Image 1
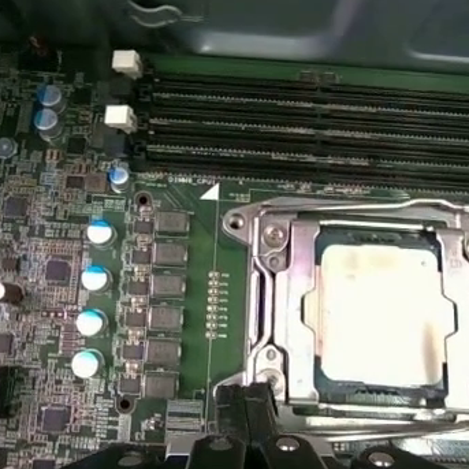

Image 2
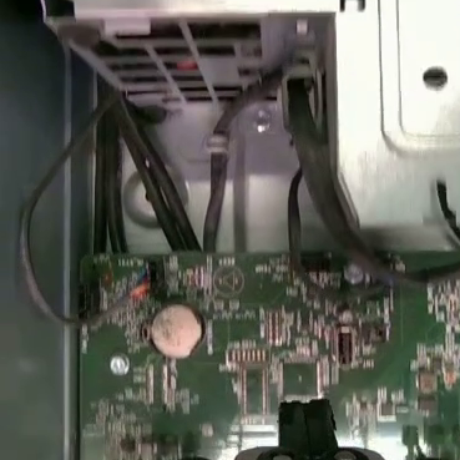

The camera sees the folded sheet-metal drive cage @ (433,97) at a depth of 0.121 meters.
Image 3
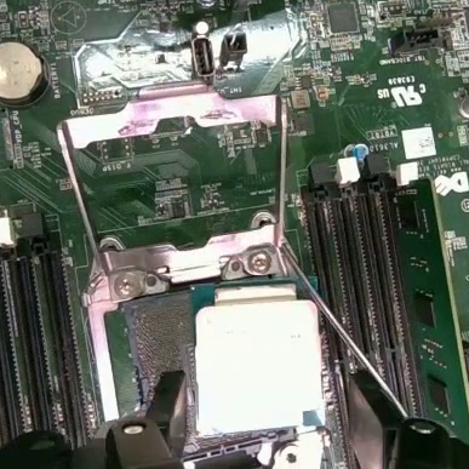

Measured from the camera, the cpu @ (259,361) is 0.166 meters away.
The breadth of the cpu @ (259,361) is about 0.044 meters.
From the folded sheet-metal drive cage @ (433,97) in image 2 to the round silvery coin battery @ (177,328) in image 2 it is 0.129 meters.
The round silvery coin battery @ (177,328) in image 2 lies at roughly 0.194 meters from the camera.
